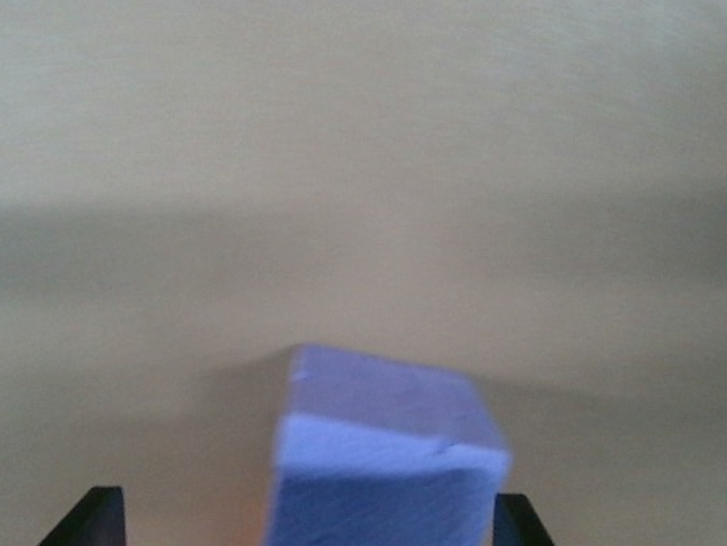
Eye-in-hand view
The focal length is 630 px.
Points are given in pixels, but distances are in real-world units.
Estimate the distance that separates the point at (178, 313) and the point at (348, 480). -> 0.091 m
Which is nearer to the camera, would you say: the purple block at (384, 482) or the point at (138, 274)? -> the purple block at (384, 482)
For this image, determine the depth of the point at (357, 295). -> 0.212 m
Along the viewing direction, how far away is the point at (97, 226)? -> 0.208 m
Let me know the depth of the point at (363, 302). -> 0.213 m
